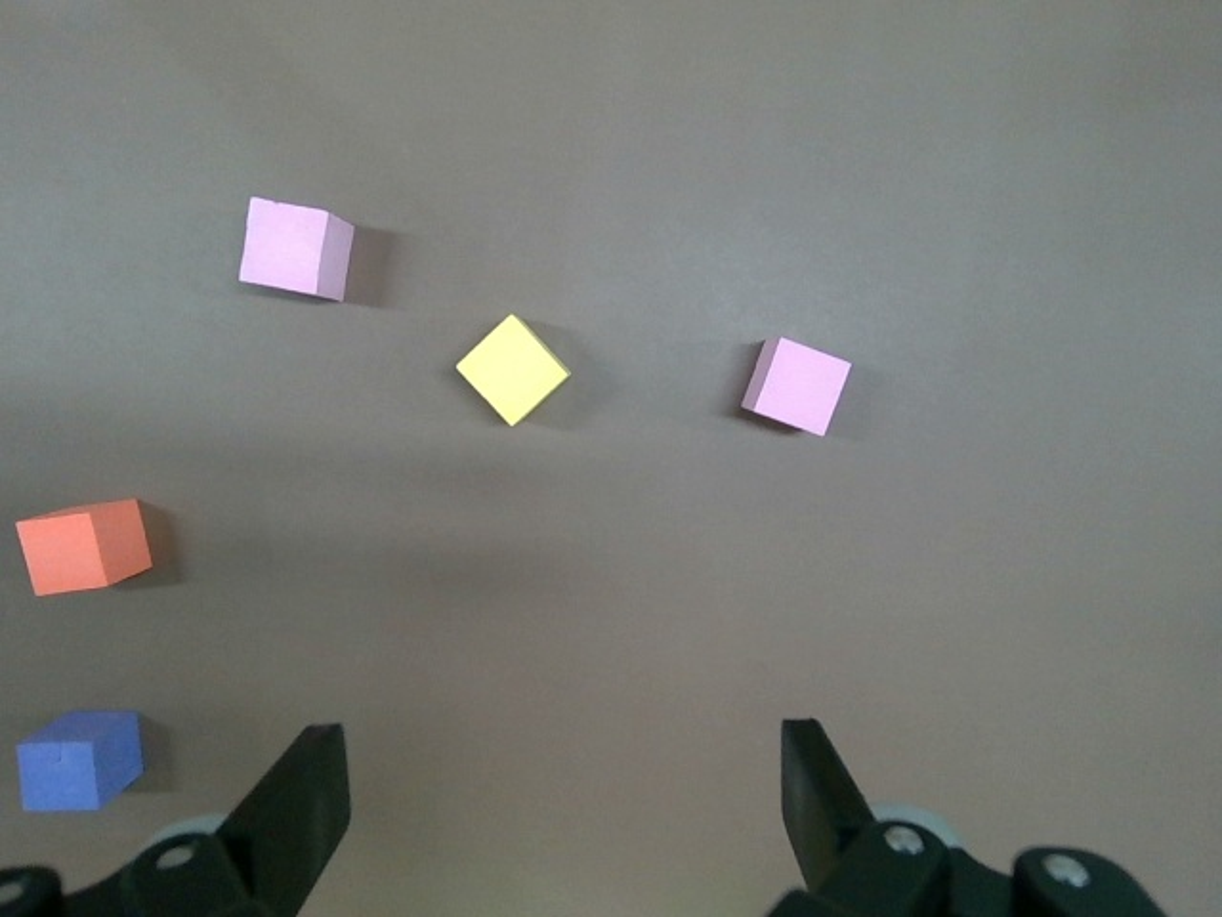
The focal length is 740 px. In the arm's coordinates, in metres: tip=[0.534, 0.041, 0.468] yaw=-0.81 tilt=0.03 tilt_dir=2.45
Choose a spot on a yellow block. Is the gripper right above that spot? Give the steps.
Yellow block: pixel (510, 367)
Where the gripper would land: (611, 465)
Offset right in the image ≈ -0.074 m
Offset up in the image ≈ 0.083 m
Image right, in the arm's axes = (cos(yaw), sin(yaw)) = (cos(-0.81), sin(-0.81)) = (0.689, -0.724)
Image up, in the arm's axes = (-sin(yaw), cos(yaw)) = (0.724, 0.689)
Move = offset right × image right + offset up × image up = -0.074 × (0.689, -0.724) + 0.083 × (0.724, 0.689) = (0.009, 0.111) m
New position = tip + move = (0.534, 0.041) + (0.009, 0.111) = (0.543, 0.152) m
Length of the move = √(0.009² + 0.111²) = 0.111 m
Lined up (within 0.02 m)? 0.111 ≥ 0.02, so no
